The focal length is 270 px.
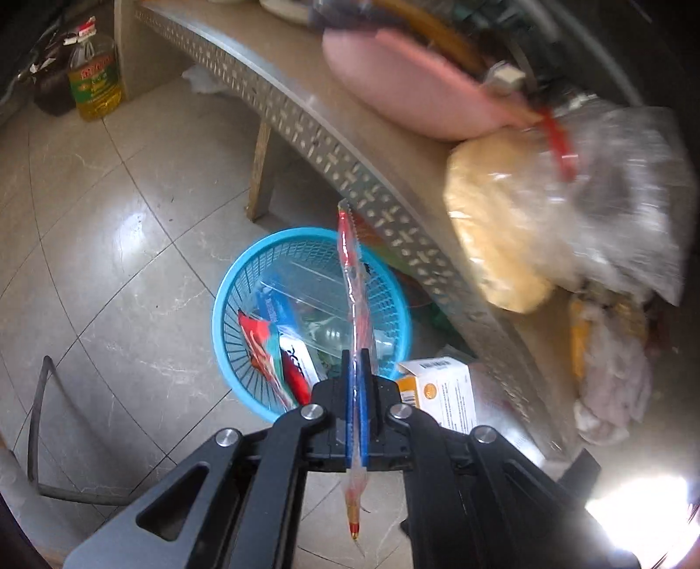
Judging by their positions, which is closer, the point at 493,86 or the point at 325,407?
the point at 325,407

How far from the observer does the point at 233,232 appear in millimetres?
508

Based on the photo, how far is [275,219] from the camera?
0.551 metres

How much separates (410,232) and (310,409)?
0.181 meters

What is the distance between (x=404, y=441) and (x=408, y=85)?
0.234m

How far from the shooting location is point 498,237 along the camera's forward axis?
19.6 cm

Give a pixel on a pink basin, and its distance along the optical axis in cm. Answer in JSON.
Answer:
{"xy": [416, 88], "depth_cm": 16.4}

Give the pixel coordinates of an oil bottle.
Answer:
(94, 75)

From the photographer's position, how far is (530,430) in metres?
0.278

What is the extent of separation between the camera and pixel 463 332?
0.842 feet

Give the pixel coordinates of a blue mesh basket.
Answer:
(245, 272)

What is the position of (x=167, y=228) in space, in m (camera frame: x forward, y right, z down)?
(0.449, -0.376, -0.137)

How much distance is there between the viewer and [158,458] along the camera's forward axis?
0.345 metres

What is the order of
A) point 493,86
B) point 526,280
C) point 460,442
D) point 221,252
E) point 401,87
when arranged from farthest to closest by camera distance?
point 221,252 → point 526,280 → point 401,87 → point 493,86 → point 460,442

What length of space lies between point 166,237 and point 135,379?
287mm

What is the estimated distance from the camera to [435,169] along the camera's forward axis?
0.231m

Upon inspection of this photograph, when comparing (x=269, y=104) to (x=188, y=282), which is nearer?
(x=269, y=104)

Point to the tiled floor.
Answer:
[110,219]

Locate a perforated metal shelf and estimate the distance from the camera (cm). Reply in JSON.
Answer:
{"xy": [350, 175], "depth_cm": 22.1}

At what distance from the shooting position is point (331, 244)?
1.178 feet

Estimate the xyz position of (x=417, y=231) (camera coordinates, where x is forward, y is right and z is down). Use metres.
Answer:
(0.217, 0.056, -0.054)

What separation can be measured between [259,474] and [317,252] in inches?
13.48
